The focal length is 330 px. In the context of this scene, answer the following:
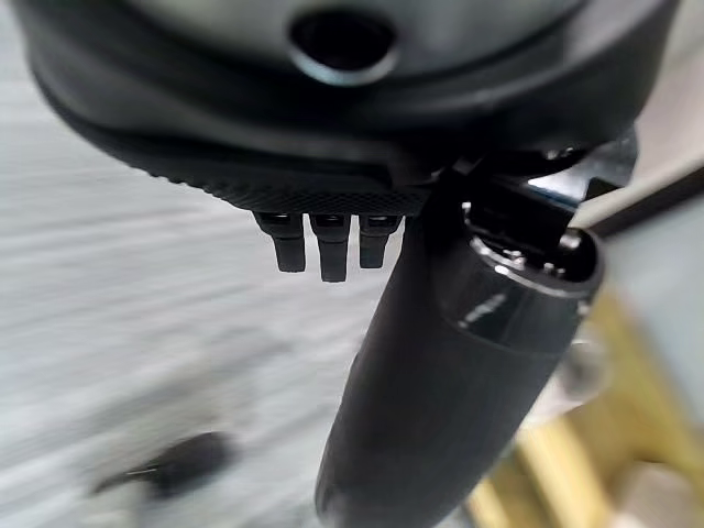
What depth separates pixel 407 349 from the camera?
65 mm

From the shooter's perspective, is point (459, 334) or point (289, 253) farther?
point (289, 253)

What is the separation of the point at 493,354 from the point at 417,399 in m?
0.019

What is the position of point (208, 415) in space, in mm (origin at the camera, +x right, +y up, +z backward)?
(-239, -207, -500)

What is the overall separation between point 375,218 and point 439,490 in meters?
0.079

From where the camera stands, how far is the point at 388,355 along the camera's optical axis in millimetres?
68

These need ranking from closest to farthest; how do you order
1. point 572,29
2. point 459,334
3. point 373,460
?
1. point 572,29
2. point 459,334
3. point 373,460

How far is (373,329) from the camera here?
0.248 ft

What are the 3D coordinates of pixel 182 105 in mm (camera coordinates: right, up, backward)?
(-25, 24, -45)

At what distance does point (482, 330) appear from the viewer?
5.5 cm

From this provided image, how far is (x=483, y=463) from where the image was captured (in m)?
0.073

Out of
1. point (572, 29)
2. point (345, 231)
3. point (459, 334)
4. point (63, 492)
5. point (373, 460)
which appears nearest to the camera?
point (572, 29)

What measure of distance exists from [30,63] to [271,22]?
0.038 meters

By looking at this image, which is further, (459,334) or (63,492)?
(63,492)

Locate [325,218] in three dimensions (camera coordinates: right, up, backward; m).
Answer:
(-0.017, 0.023, -0.129)

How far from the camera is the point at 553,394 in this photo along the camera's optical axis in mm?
438

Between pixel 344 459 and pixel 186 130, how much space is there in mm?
79

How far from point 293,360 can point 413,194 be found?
1.794ft

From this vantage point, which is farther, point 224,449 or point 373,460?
point 224,449

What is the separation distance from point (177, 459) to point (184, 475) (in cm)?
2.4

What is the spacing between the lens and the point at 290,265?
0.178 m

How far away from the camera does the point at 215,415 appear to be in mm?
503

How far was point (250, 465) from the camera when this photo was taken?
50.1 centimetres
